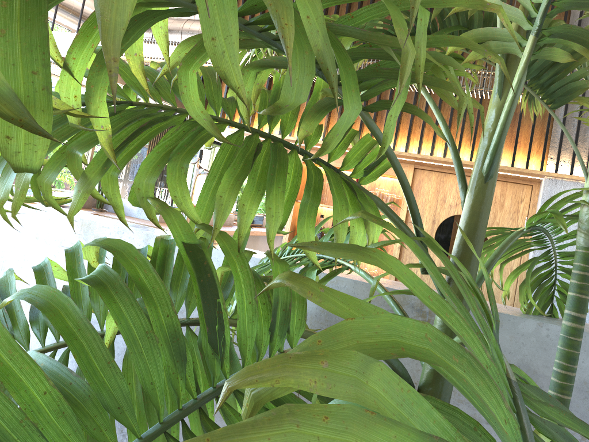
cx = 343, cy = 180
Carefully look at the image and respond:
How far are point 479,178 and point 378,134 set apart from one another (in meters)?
0.37

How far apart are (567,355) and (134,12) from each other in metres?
1.45

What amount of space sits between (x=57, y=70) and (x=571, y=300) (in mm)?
5225

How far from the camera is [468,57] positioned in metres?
1.23

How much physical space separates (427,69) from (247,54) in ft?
8.65

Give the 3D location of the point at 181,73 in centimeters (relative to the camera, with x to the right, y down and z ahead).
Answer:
(-28, -18, 89)

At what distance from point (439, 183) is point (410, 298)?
217 cm

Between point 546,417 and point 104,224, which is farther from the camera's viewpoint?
point 104,224

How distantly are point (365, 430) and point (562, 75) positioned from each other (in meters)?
1.56

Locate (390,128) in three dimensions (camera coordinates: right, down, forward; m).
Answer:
(0.06, -0.07, 0.70)

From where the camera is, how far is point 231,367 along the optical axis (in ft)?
3.54

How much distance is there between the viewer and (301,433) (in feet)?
0.84

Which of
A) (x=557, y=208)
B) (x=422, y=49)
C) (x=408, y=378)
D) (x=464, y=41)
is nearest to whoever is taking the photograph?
(x=422, y=49)

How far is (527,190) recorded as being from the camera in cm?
421

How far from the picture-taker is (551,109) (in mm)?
1621

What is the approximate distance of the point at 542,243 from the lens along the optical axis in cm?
209

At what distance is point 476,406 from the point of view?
0.48 m

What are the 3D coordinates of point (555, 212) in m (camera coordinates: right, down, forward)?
(0.65, 0.10, 1.57)

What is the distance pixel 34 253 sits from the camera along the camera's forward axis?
122 inches

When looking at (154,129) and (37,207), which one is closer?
(154,129)

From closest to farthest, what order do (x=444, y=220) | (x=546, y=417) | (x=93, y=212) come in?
(x=546, y=417), (x=444, y=220), (x=93, y=212)

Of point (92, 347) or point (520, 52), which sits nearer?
point (92, 347)

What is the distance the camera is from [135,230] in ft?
9.53
